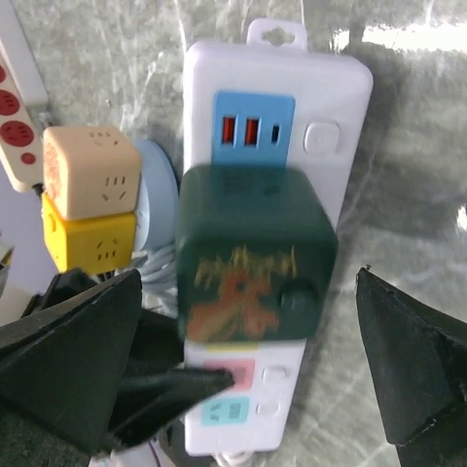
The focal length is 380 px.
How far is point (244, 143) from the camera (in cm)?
16.3
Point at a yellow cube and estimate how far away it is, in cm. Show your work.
Position in the image: (95, 245)
Edges: (44, 231), (132, 245)
Size in the image = √((132 - 44)² + (245 - 231)²) = 89 px
True size ≈ 7.5 cm
Depth = focal length · true size / size in the image = 380 · 7.5 / 89 = 32.0 cm
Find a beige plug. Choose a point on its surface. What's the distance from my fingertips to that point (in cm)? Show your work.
Where the fingertips would meet: pixel (246, 279), depth ≈ 14.9 cm
Beige plug: pixel (91, 164), depth ≈ 27.4 cm
Ahead = object depth - fingertip depth = 27.4 - 14.9 = 12.5 cm
Right of the fingertips ≈ -11.6 cm
Down from the fingertips ≈ -6.7 cm
Distance = √(ahead² + right² + down²) = √(12.5² + (-11.6)² + (-6.7)²) = 18.3 cm
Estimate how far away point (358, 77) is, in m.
0.15
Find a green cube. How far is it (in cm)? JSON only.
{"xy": [256, 238], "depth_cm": 12.8}
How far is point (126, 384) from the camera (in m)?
0.23
